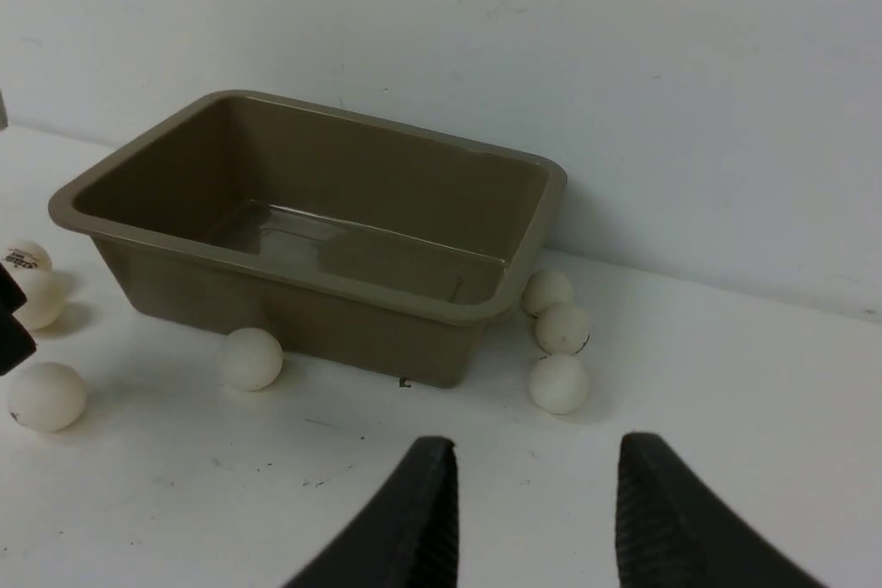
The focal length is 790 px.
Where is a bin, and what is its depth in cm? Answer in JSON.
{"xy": [288, 270], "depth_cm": 48.0}
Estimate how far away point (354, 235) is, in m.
0.683
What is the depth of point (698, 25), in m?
0.563
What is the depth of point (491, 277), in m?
0.654
